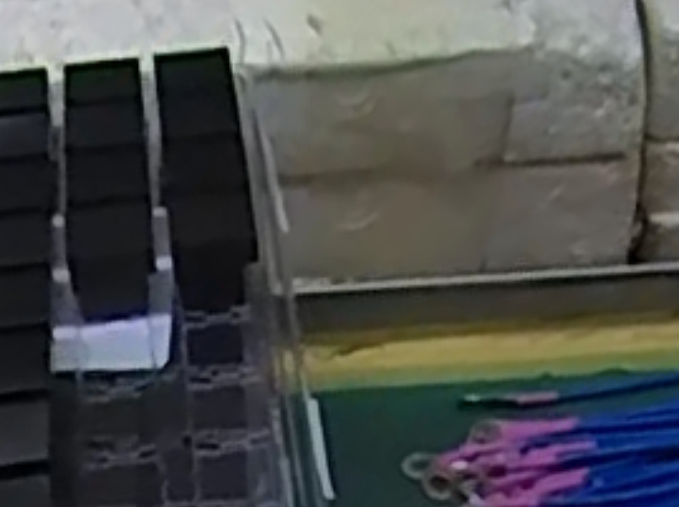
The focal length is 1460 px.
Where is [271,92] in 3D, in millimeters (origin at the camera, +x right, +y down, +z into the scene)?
(-27, -64, 580)

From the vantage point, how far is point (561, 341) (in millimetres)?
531

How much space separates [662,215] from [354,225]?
14.2cm

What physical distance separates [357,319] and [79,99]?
0.127 meters

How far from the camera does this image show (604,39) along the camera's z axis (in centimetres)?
58.6

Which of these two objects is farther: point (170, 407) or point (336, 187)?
point (336, 187)

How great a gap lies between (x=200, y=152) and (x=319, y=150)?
130 mm

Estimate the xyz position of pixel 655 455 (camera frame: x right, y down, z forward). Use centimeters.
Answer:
(10.0, 6.4, 48.2)

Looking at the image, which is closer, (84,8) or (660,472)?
(660,472)

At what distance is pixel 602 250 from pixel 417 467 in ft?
0.675

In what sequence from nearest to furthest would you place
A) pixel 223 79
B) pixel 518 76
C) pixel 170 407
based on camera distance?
pixel 170 407 → pixel 223 79 → pixel 518 76

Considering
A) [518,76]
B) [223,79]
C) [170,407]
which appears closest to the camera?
[170,407]

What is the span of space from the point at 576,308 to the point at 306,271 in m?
0.143

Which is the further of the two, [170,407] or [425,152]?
[425,152]

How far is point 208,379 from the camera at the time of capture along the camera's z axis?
1.472 feet

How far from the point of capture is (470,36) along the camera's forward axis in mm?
578

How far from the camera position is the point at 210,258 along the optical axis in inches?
17.91

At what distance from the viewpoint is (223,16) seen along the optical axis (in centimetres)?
59.4

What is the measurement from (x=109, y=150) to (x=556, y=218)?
0.757 ft

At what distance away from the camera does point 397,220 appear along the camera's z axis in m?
0.623

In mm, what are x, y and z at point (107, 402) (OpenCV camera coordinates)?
(-70, 45, 441)

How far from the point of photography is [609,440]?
19.15 inches

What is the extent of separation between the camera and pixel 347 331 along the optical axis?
0.529 m
